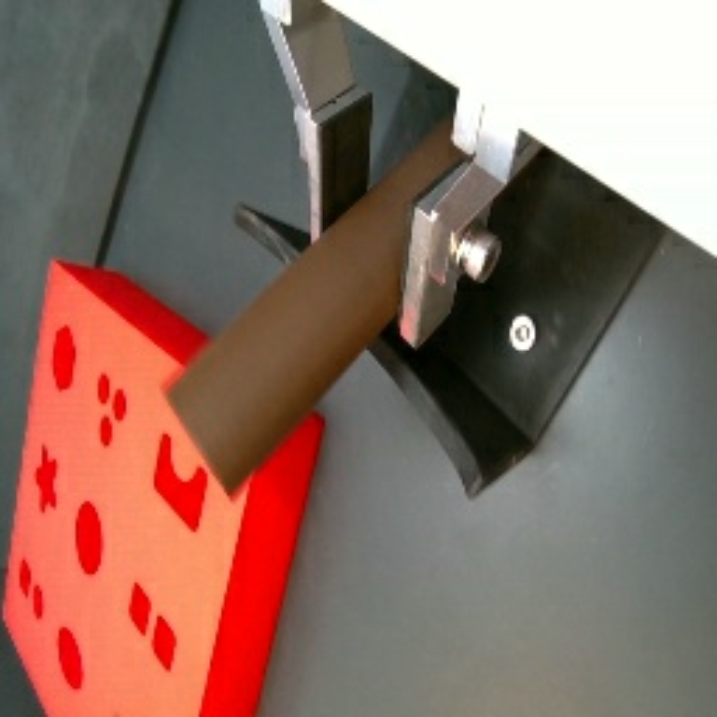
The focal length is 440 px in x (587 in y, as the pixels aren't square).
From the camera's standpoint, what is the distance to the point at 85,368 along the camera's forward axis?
28.7cm

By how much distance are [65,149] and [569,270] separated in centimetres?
35.9

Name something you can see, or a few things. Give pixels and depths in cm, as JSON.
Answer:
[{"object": "brown peg", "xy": [301, 331], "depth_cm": 12.5}, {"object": "dark fixture", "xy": [527, 359], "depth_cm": 17.6}]

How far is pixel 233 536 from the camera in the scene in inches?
8.14

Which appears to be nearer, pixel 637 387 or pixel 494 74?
pixel 494 74

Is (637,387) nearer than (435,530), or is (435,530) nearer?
(637,387)

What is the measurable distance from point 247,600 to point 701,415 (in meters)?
0.206

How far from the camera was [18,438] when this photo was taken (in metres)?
0.409

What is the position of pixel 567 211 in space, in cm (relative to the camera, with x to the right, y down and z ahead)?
(8.4, -4.4, 16.8)

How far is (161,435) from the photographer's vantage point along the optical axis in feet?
0.787

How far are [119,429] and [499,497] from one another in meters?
0.218

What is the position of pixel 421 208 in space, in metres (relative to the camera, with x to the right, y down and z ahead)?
(0.019, -0.030, 0.115)

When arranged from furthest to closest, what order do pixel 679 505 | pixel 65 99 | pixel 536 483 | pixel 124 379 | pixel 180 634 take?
pixel 65 99
pixel 124 379
pixel 180 634
pixel 536 483
pixel 679 505

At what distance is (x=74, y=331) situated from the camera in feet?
0.974

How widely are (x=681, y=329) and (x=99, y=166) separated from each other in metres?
0.381

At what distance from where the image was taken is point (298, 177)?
0.831 feet

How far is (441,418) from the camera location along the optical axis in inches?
5.39

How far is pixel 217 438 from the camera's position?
0.106 meters
